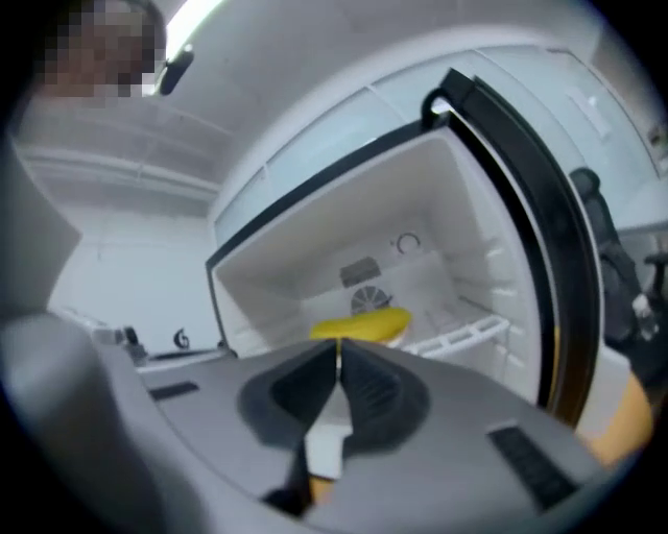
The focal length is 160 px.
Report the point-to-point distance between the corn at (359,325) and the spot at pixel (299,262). 7.5 in
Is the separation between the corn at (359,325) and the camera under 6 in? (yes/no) no
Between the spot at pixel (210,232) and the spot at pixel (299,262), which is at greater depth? the spot at pixel (210,232)
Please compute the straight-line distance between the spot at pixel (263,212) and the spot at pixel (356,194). 4.4 in
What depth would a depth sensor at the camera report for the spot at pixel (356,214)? 8.1 in
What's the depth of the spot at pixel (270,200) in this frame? 45.5 in
